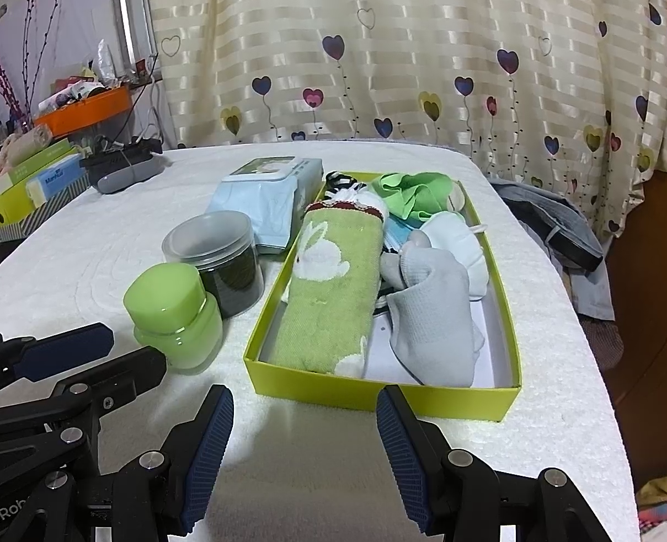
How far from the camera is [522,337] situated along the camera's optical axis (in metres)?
0.219

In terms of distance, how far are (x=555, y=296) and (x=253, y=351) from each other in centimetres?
25.2

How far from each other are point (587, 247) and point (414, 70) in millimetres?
535

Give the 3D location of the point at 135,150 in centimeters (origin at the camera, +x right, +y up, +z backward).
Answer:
(-36.3, 24.0, -53.5)

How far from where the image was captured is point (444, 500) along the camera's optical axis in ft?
0.212

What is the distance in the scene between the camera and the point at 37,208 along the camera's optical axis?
51.1 cm

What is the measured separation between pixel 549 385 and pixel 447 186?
16.8 centimetres

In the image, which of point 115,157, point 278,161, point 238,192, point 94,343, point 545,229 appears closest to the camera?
point 94,343

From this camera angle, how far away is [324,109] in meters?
0.761

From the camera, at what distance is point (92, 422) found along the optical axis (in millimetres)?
80

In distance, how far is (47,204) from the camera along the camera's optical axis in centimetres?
50.2

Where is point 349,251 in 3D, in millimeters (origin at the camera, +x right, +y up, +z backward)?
(9, 11, -195)

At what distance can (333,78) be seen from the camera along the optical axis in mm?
726

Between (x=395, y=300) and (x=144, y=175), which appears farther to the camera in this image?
(x=144, y=175)

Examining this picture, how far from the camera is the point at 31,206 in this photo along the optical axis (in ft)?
1.657

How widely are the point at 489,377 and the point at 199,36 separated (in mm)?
819

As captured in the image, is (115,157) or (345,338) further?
(115,157)

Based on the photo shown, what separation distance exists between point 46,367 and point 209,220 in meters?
0.167

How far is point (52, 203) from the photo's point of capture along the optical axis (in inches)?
20.30

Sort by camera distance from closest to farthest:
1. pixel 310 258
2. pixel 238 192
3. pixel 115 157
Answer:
pixel 310 258, pixel 238 192, pixel 115 157

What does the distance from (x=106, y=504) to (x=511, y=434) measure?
0.637 ft

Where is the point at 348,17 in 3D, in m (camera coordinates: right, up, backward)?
(0.049, 0.558, -0.593)

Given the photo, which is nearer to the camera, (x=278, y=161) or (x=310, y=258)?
(x=310, y=258)
